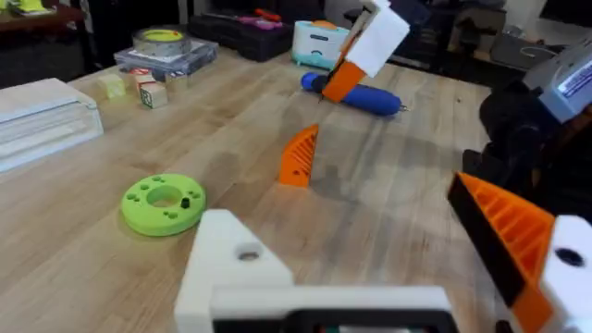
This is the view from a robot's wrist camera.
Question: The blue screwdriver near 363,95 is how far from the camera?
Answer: ~64.3 centimeters

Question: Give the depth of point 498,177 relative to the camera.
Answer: ~42.8 centimeters

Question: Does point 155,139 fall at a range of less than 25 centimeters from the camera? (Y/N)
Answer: N

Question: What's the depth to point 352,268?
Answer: ~35.3 centimeters

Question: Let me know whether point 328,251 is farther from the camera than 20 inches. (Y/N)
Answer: N

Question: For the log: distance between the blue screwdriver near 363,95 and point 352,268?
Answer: ~38.7 centimeters

